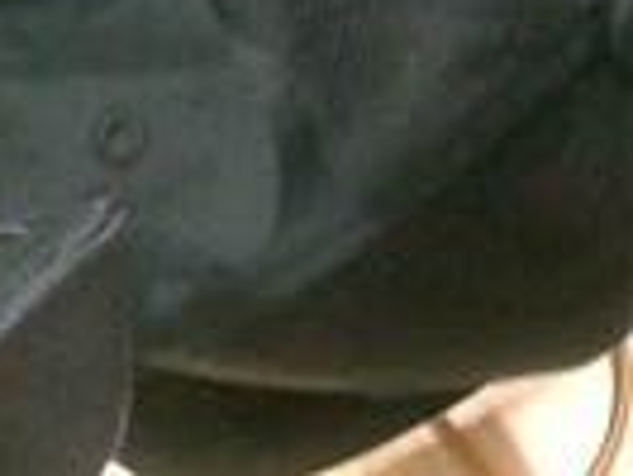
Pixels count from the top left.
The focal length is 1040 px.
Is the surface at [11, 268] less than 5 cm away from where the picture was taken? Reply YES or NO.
NO
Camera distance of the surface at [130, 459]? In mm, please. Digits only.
317
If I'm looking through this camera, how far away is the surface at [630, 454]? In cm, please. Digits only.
31.3
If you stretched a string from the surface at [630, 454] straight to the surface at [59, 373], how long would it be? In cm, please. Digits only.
26.3
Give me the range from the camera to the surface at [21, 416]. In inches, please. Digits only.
3.1
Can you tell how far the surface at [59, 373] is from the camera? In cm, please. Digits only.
8.4
